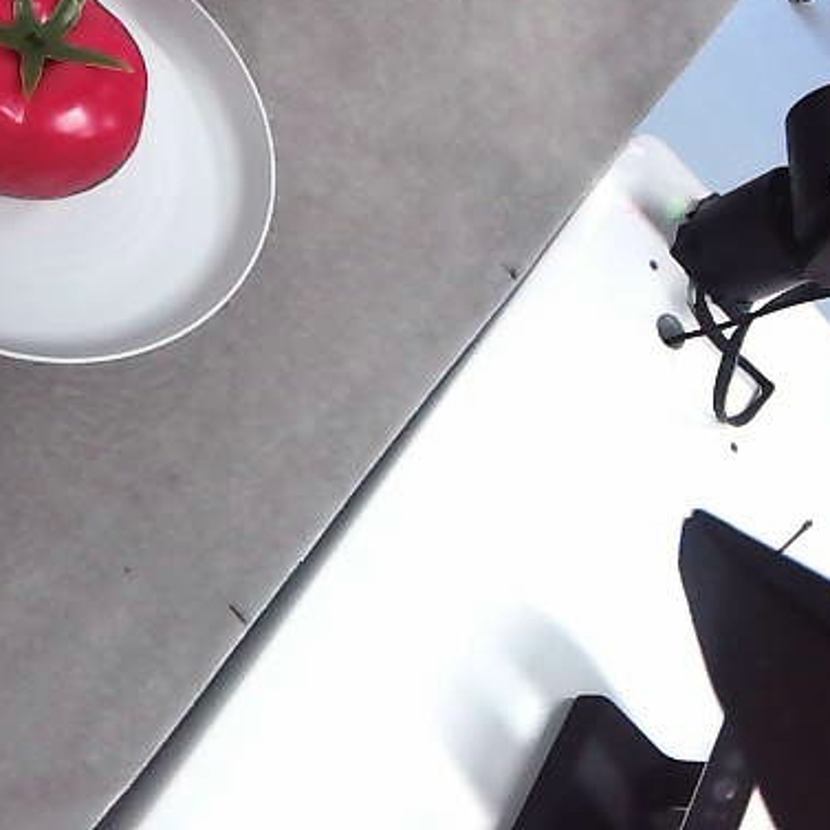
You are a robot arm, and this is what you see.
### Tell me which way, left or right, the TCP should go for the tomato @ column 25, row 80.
Confirmed: left.

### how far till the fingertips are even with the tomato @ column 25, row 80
23.3 cm in the pointing direction.

